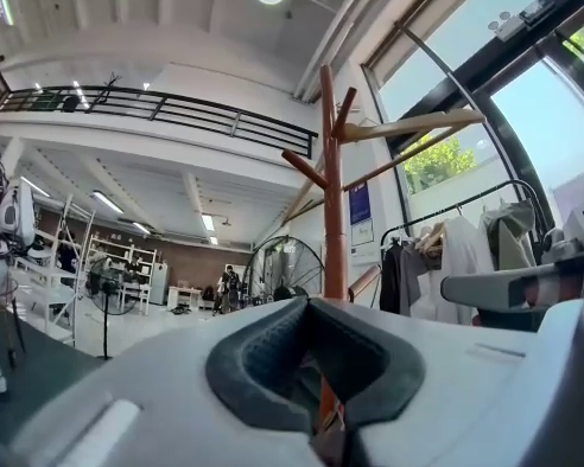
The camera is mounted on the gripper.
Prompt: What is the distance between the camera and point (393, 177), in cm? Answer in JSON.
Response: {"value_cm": 152.5}

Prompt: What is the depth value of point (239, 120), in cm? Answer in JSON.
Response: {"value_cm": 249.9}

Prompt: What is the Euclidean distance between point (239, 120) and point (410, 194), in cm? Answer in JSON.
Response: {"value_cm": 266.9}

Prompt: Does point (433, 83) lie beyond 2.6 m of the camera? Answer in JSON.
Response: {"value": false}

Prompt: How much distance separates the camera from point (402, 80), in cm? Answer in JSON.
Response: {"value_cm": 152.3}

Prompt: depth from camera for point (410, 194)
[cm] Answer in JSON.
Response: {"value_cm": 147.4}

